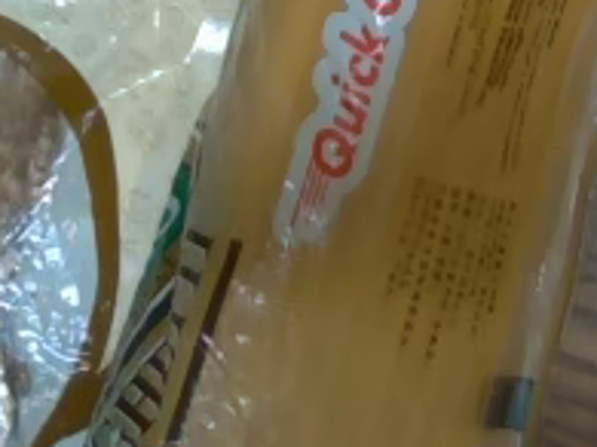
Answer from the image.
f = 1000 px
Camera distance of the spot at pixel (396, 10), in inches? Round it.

5 in

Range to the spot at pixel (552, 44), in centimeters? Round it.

14 cm

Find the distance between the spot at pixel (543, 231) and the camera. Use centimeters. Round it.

15 cm

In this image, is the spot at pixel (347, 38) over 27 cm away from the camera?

no

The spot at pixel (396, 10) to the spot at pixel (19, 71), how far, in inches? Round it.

3 in

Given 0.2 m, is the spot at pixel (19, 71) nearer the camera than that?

yes

